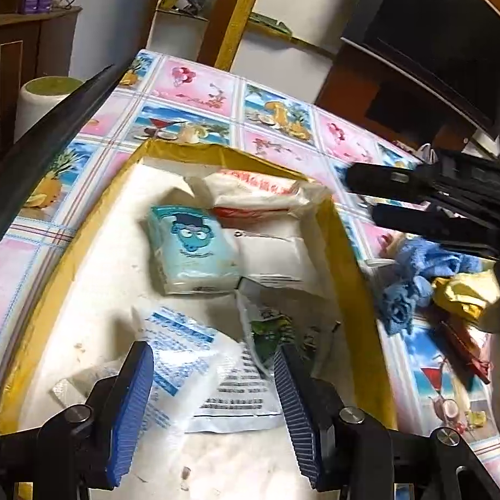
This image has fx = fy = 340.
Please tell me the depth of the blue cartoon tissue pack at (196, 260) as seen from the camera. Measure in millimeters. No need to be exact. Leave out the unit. 220
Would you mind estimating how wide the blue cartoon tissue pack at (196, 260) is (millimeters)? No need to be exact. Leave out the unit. 54
